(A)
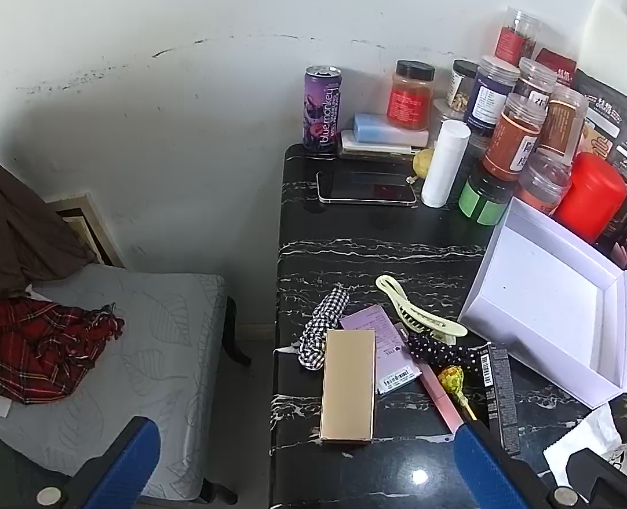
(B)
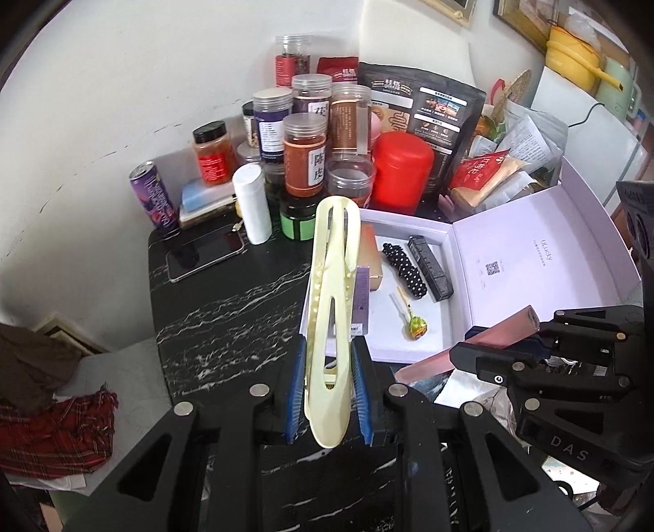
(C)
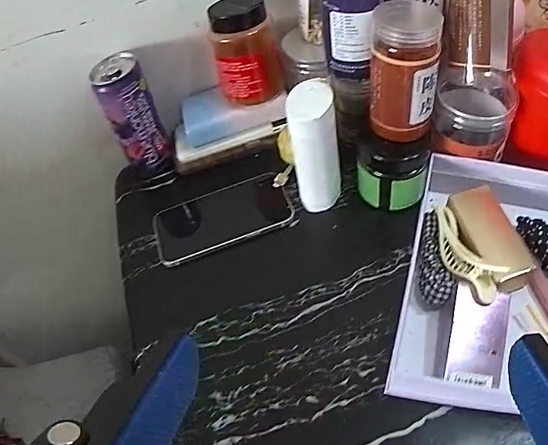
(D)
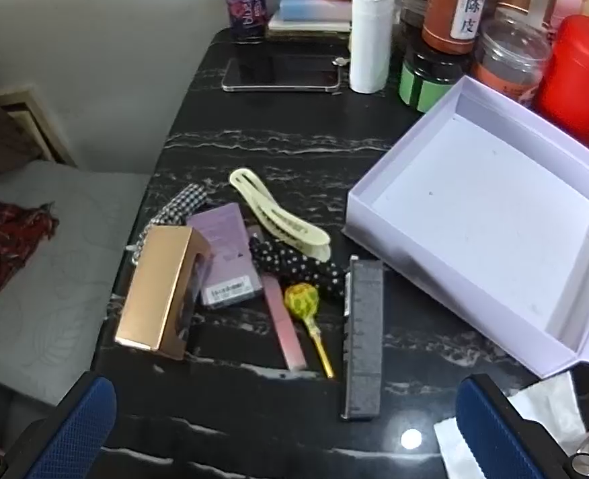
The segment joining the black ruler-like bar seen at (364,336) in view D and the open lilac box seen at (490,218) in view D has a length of 18.2 centimeters.
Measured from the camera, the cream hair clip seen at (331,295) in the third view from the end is 11.4 centimeters away.
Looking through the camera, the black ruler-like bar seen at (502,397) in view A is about 29.3 centimeters away.
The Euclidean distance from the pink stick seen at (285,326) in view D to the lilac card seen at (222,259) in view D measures 7.9 centimeters.
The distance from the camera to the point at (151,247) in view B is 40.9 centimeters.
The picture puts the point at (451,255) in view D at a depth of 34.9 centimeters.
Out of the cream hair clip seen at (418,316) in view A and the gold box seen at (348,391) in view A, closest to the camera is the gold box.
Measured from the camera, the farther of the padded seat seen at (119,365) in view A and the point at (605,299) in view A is the padded seat seen at (119,365) in view A.
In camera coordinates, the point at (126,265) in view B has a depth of 46.3 centimeters.
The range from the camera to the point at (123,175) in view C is 56.6 centimeters.
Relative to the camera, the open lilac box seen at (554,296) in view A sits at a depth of 41.6 centimeters.
